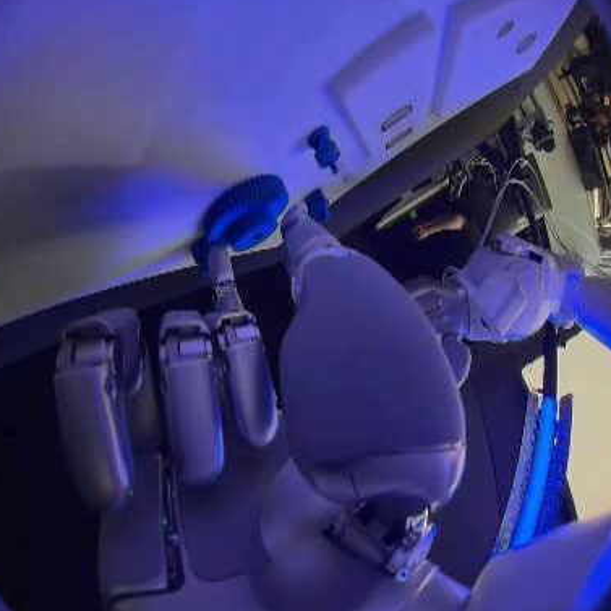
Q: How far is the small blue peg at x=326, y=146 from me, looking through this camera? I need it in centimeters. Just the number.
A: 11.1
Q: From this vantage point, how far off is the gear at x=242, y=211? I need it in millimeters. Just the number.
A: 126
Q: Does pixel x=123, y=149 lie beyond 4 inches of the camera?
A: No.
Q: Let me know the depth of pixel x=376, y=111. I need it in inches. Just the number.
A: 4.3
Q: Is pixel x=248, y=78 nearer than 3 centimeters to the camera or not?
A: No.
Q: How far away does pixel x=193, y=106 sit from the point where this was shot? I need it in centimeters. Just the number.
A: 5.4
